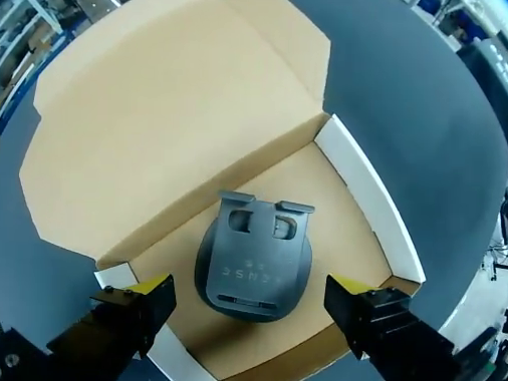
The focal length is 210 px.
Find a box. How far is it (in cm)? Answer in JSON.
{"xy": [370, 204], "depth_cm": 14.6}
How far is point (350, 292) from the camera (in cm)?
8.0
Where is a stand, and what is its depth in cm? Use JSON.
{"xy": [252, 270], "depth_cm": 14.0}
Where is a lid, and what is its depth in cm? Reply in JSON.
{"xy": [161, 108], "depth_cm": 12.0}
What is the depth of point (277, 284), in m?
0.139
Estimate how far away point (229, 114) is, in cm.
12.5
